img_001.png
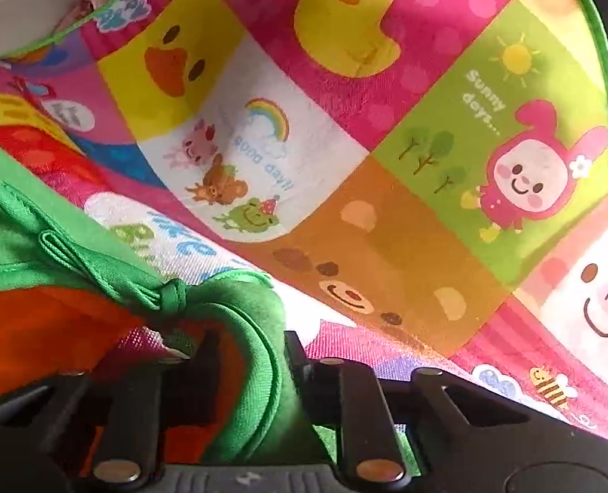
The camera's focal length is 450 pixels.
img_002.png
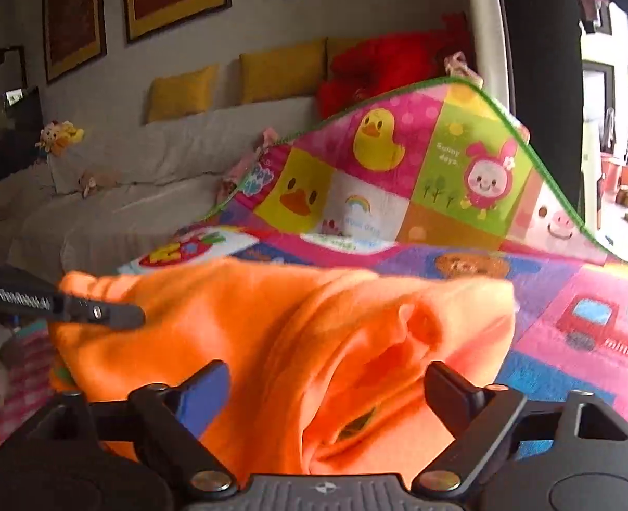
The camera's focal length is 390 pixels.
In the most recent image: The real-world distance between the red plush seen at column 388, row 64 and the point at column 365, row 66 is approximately 10.6 cm.
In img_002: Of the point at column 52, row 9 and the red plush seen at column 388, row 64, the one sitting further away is the point at column 52, row 9.
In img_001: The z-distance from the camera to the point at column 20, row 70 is 49.6 cm.
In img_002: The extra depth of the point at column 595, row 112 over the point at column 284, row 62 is 129.6 cm.
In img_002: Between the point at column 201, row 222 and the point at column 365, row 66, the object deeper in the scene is the point at column 365, row 66.
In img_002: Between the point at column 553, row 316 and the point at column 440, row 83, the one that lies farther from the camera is the point at column 440, row 83.
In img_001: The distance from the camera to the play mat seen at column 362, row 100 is 38.4 cm.
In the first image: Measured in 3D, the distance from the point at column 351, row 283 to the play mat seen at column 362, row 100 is 16.7 cm.
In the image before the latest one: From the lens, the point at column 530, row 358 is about 36.1 cm away.
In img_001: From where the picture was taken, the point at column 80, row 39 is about 56.6 cm away.
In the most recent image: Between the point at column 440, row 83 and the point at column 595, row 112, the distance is 340.0 cm.
